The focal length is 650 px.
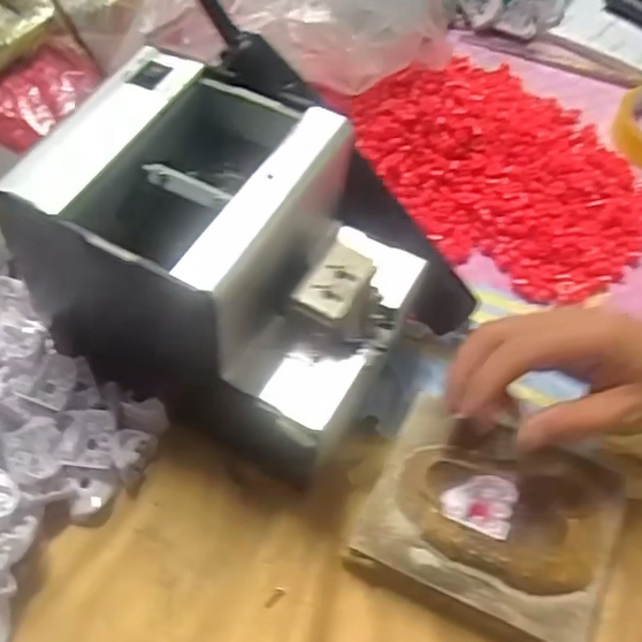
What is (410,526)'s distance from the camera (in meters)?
0.331

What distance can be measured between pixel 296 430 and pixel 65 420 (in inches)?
5.70

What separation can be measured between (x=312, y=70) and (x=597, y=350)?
31.0cm

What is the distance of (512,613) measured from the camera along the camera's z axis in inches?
12.28

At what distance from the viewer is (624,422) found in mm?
323

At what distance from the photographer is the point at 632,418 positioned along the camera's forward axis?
32.3 centimetres

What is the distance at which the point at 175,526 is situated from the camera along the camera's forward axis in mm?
341

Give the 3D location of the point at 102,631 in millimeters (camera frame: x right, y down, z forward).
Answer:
(-112, 159, 299)

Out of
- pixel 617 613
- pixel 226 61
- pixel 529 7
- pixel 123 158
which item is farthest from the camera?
pixel 529 7

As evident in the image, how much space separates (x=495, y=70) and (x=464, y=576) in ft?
1.506

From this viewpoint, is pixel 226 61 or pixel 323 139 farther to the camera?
pixel 226 61

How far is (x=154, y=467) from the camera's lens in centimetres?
35.5

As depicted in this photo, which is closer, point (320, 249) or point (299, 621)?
point (299, 621)

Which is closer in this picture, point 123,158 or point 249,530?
point 123,158

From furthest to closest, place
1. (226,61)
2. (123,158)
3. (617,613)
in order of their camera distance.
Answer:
(226,61) > (617,613) > (123,158)

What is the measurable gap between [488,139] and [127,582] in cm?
40.4

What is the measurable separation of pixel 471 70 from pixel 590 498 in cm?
38.6

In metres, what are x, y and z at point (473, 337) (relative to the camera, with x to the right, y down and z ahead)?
(0.073, 0.012, 0.340)

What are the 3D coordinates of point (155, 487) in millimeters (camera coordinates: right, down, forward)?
(-95, 96, 349)

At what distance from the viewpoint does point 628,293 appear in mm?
477

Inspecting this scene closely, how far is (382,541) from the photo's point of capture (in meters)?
0.326

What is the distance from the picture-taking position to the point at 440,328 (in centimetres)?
41.1

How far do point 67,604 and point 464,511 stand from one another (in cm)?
21.1
